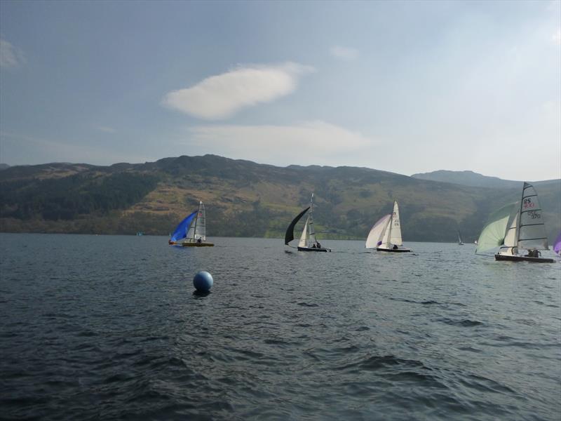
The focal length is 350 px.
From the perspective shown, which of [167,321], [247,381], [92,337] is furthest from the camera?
[167,321]

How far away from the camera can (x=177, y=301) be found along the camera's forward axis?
1211 inches

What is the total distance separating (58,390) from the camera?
12859mm

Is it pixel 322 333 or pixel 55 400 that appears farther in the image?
pixel 322 333

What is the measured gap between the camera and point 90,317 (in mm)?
23875

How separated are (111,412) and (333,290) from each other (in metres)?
28.8

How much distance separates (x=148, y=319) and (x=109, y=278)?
24.3 metres

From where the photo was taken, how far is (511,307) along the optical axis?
3105cm

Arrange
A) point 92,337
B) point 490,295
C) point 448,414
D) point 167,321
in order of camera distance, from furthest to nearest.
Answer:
1. point 490,295
2. point 167,321
3. point 92,337
4. point 448,414

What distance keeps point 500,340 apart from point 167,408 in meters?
18.7

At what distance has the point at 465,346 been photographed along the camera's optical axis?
19375 mm

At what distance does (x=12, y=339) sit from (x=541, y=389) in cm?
2475

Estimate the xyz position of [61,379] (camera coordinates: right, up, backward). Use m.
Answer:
(-8.52, -6.59, -13.78)

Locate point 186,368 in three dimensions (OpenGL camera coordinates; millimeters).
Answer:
(-4081, -6842, -15328)

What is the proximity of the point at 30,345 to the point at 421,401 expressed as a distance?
18.4m

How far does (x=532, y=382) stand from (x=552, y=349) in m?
6.16

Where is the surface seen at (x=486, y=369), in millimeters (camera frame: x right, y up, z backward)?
(9290, -7170, -15992)

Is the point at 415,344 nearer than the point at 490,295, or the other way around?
the point at 415,344

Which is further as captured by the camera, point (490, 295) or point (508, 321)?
point (490, 295)

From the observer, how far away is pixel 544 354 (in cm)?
1820

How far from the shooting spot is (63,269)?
5369 centimetres

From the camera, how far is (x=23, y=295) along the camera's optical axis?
31.6 meters

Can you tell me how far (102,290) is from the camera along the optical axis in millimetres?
34812
